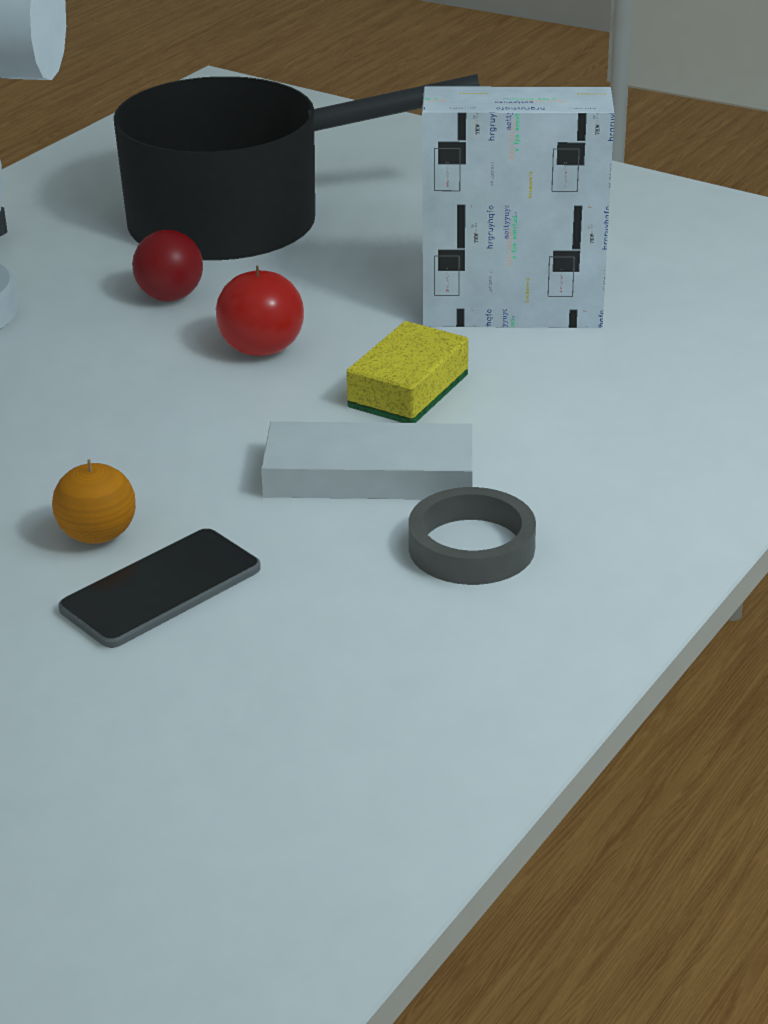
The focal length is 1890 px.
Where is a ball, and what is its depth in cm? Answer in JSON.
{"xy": [167, 265], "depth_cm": 175.5}
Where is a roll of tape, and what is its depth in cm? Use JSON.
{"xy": [472, 560], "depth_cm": 140.0}
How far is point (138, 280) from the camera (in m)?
1.774
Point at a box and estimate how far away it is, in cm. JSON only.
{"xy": [366, 459], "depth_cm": 150.7}
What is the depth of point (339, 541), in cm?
146.2
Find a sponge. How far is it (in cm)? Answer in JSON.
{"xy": [407, 372], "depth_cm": 160.3}
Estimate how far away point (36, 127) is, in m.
4.429
